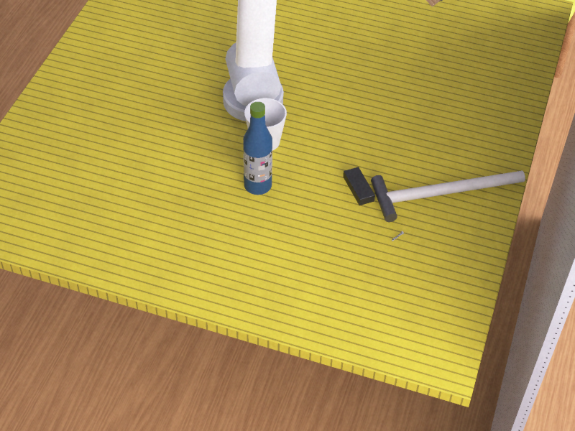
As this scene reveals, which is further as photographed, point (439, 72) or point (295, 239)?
point (439, 72)

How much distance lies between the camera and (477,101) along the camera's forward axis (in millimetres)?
2469

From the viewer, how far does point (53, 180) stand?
7.507 feet

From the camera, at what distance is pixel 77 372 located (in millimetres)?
2952

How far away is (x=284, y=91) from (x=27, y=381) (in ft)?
3.669

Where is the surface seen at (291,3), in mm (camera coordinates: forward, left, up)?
(2681, -10, 530)

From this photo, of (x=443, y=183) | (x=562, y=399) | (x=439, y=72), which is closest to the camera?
(x=443, y=183)

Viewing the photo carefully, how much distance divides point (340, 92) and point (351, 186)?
307 mm

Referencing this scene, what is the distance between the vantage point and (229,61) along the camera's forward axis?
2377 mm

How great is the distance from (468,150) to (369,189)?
0.268 meters

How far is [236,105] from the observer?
2.396 meters

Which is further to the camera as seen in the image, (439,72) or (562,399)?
(562,399)

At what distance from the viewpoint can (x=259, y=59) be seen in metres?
2.304

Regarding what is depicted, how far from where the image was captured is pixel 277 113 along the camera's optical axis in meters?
2.346

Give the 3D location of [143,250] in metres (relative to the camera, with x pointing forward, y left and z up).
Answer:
(2.172, 0.292, -0.071)

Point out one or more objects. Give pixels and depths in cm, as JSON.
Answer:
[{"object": "bottle", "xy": [257, 152], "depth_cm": 217.3}, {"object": "box", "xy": [359, 186], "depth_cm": 226.6}]

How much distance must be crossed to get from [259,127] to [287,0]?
26.12 inches

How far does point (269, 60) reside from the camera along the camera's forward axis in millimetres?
2333
